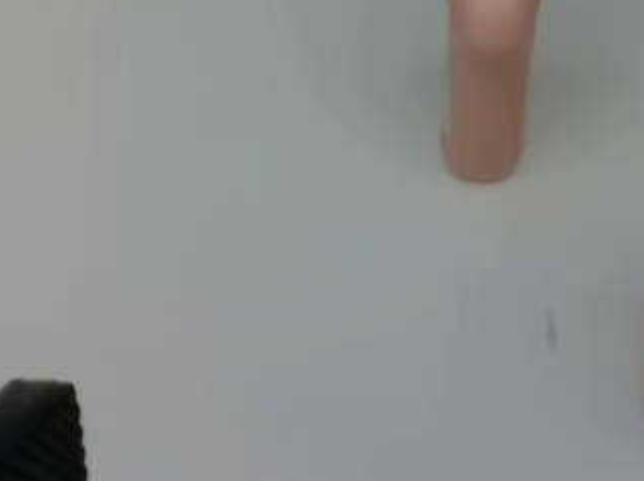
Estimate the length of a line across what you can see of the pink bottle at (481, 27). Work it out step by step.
Actual size: about 2.9 cm
Endpoints: (449, 26), (533, 31)
Size in pixels = sqrt((533 - 449)^2 + (31 - 26)^2) = 84 px
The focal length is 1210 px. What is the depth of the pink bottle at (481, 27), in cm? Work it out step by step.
Distance = focal length * actual size / size in pixels = 1210 * 2.9 / 84 = 41.8 cm
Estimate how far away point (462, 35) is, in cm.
41.6
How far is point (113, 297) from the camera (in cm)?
43.3
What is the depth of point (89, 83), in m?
0.495
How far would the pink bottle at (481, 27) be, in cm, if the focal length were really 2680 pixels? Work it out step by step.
Distance = focal length * actual size / size in pixels = 2680 * 2.9 / 84 = 92.5 cm
